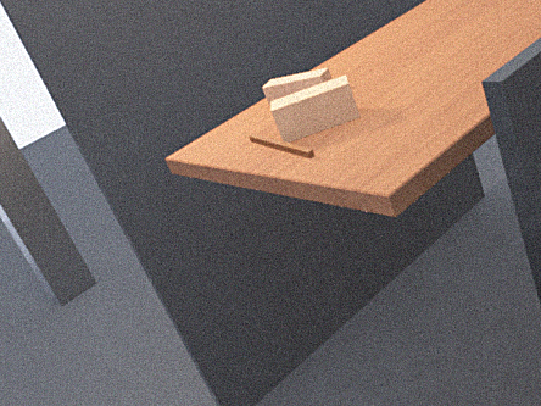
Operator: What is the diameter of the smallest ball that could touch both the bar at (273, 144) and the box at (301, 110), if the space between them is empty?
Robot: 0.006 meters
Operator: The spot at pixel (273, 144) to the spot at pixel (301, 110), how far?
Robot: 0.064 meters
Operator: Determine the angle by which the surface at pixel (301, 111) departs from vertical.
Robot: 0°
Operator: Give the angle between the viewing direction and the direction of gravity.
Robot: 67°
